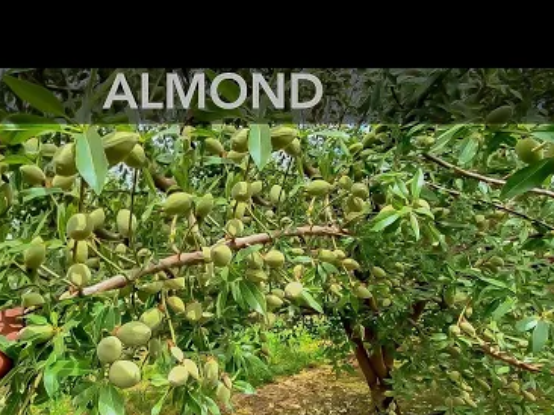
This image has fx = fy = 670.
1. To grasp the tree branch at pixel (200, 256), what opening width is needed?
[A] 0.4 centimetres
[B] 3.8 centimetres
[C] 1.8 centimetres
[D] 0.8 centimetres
[C]
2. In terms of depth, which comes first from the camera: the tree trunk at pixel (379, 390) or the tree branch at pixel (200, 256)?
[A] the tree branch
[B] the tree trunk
[A]
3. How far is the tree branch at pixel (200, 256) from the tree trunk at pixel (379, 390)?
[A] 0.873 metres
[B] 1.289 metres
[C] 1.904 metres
[C]
